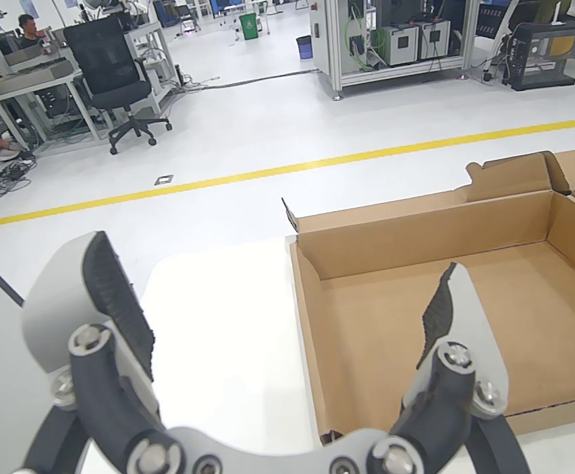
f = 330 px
How far back from the lens is the spot at (445, 175)? -> 5.9 feet
How far back from the lens is the spot at (390, 127)? -> 7.7 feet
How far back from the lens is the spot at (563, 336)? -> 1.0 feet
How far back from the lens is the spot at (379, 331)? -> 1.1 feet
How far back from the lens is the spot at (272, 164)? -> 7.2 feet
How far back from the lens is the spot at (3, 123)? -> 10.4 feet
Need depth of the spot at (156, 50) from the camera. -> 11.9 feet
Distance, the spot at (3, 123) to the spot at (379, 331)? -> 14.4 feet
